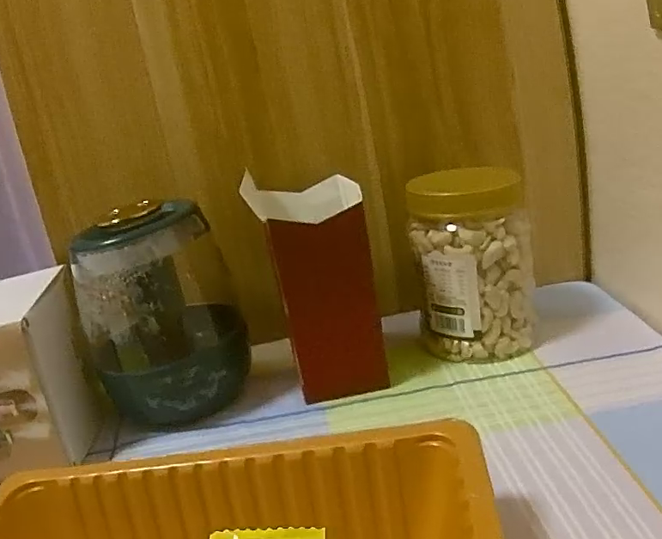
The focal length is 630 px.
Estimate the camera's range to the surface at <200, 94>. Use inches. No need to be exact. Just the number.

21

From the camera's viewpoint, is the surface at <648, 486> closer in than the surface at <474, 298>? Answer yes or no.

yes

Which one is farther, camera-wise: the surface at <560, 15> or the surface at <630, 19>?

surface at <560, 15>

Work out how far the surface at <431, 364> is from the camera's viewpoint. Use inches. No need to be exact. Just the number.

20

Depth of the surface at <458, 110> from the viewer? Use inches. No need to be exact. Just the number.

22

